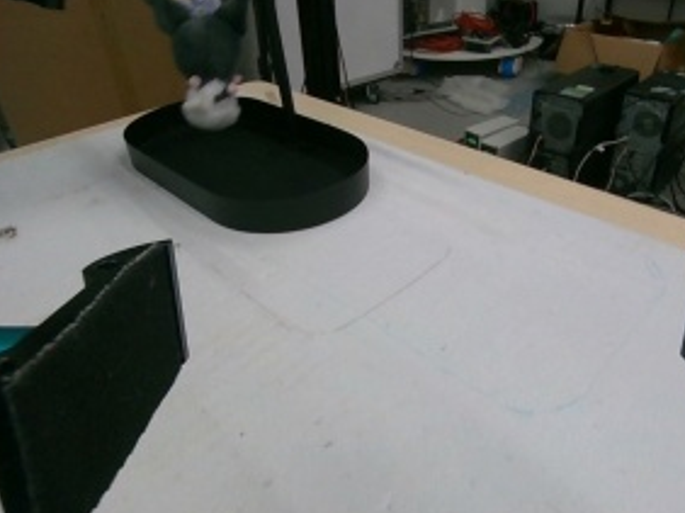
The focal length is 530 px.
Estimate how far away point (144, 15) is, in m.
1.872
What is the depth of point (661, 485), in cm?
23.2
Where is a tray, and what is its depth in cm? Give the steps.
Position in the image: (270, 173)
Endpoints: (134, 166), (365, 166)
Span in the image = 365 − 134 = 231 px
Real span ≈ 22.4 cm
Distance from the camera = focal length × real span ÷ span in the image = 530 × 22.4 ÷ 231 = 51.4 cm
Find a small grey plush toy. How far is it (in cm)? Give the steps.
Position in the image: (207, 27)
Endpoints: (192, 124), (195, 5)
Span in the image = √((195 − 192)² + (124 − 5)²) = 119 px
Real span ≈ 10.9 cm
Distance from the camera = focal length × real span ÷ span in the image = 530 × 10.9 ÷ 119 = 48.5 cm
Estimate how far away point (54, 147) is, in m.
0.590
